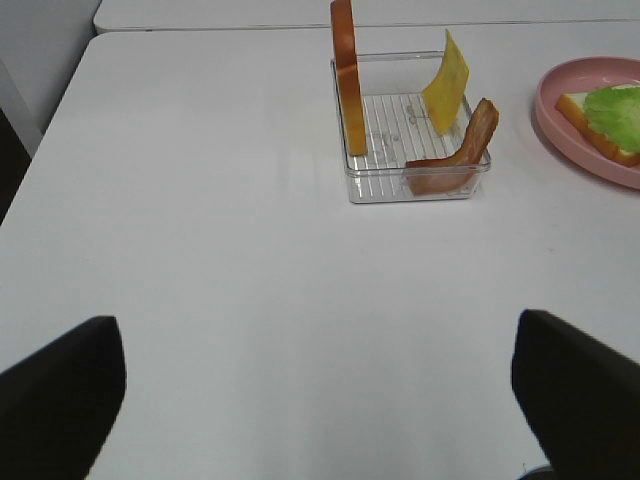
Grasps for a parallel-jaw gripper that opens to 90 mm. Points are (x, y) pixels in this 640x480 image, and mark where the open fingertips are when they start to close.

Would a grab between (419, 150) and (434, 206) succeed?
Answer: Yes

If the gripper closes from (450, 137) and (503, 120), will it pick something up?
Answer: Yes

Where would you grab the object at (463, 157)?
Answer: [[400, 159], [432, 199]]

